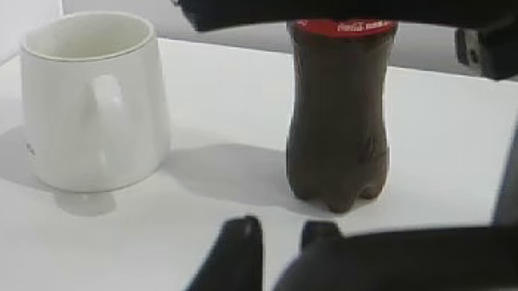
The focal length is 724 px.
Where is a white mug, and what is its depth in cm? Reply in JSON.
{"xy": [93, 102], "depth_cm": 42.4}
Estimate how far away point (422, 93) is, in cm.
57.6
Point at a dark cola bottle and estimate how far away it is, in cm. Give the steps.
Pixel: (339, 111)
Endpoints: (293, 115), (385, 117)
Size in pixels = √((385 − 293)² + (117 − 115)²) = 92 px
Physical size ≈ 5.4 cm
Distance = focal length × physical size ÷ size in pixels = 724 × 5.4 ÷ 92 = 42.5 cm
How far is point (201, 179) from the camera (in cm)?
46.4
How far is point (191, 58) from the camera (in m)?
0.646
